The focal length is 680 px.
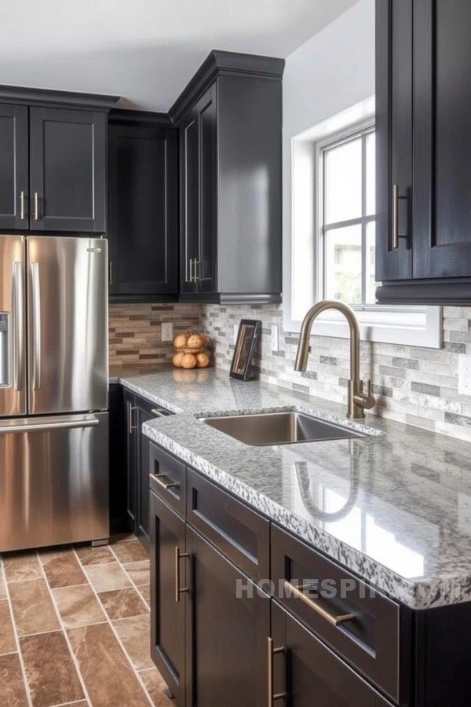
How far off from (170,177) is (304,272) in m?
1.29

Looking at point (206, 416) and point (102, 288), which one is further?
point (102, 288)

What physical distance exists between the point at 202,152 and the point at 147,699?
241cm

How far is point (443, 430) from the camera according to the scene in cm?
202

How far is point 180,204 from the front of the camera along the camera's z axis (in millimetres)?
3898

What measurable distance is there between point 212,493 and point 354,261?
1.47 meters

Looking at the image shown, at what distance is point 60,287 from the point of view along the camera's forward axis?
11.1 ft

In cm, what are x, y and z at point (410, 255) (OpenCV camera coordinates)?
(40, -22, 155)

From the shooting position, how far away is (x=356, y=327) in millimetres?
2246

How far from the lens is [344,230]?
2891 millimetres

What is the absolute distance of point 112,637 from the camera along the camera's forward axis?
2.56 metres

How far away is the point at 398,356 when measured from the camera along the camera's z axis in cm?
226

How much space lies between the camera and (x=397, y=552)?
107 centimetres

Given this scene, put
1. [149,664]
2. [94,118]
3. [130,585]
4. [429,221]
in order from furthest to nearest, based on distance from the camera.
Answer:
[94,118]
[130,585]
[149,664]
[429,221]

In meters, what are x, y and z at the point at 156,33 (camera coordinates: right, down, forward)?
(-0.31, -1.28, 2.71)

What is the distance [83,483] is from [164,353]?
1.16 m

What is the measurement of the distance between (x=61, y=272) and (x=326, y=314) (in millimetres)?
1356

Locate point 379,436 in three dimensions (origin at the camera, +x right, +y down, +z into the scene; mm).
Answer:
(430, 247, 2029)

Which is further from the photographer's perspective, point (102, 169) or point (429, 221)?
point (102, 169)

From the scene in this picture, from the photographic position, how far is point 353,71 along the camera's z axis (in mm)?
2484

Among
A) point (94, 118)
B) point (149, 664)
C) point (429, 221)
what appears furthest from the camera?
point (94, 118)

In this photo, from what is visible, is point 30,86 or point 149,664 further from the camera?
point 30,86

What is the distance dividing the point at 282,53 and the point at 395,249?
175 centimetres
